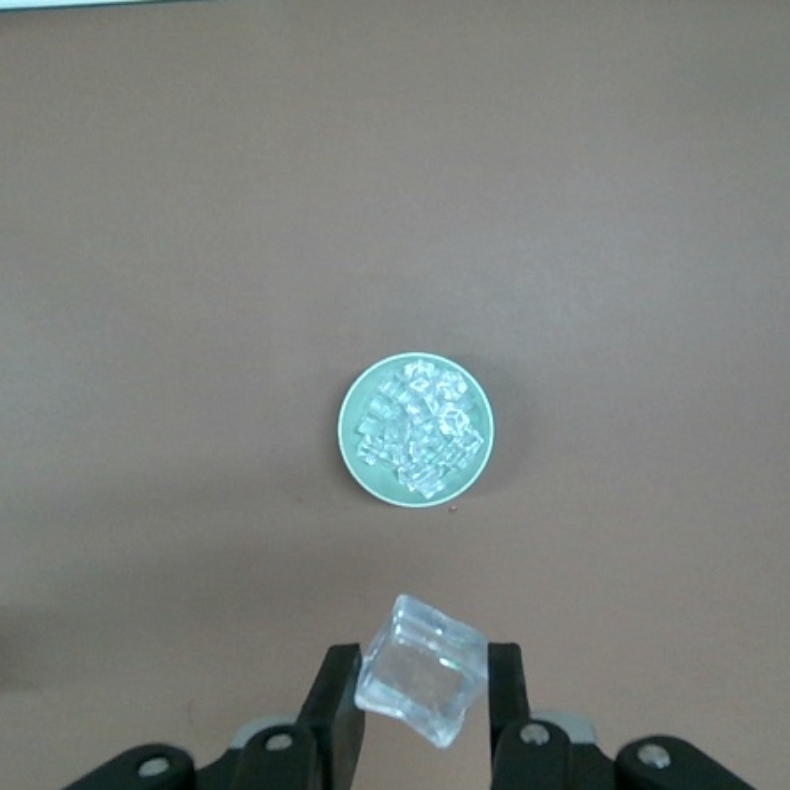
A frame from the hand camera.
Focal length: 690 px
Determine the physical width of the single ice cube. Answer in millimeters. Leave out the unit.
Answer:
30
